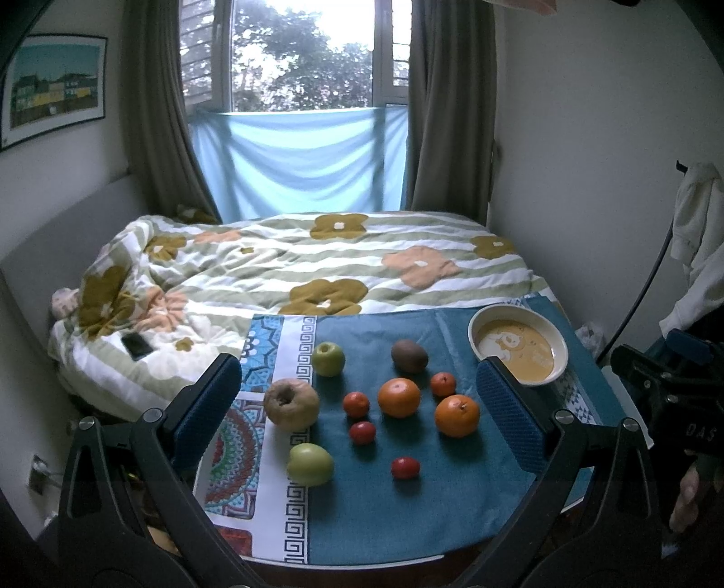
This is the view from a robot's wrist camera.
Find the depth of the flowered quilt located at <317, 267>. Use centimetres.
102.3 centimetres
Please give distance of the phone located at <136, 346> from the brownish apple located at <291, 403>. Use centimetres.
69.8 centimetres
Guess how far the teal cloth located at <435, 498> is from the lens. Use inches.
9.5 inches
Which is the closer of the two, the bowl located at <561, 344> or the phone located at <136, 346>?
the bowl
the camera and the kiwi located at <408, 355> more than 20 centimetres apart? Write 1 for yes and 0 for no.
1
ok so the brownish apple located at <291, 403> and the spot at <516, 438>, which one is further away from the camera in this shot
the brownish apple located at <291, 403>
